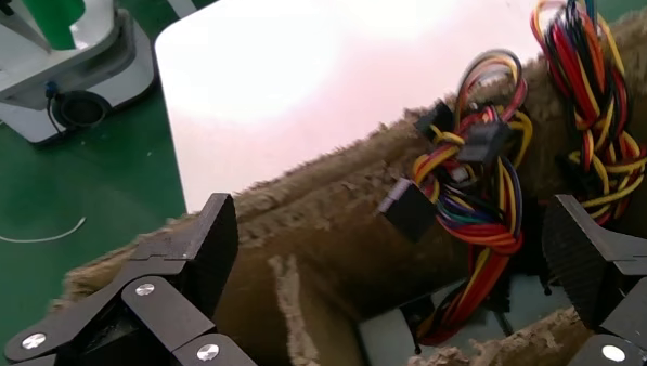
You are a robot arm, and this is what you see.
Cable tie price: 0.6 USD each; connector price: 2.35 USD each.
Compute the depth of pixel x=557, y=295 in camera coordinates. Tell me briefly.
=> About 25.4 centimeters.
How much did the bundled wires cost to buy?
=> Can't tell from the photo.
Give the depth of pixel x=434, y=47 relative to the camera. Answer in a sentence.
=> It's about 60.7 centimeters away.
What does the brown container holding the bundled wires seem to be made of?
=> It seems to be made of cardboard.
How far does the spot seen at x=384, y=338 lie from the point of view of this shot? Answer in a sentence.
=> I'd estimate 27.2 centimeters.
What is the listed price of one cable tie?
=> The listed price of one cable tie is 0.6 USD.
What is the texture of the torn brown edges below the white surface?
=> The edges look rough and ragged.
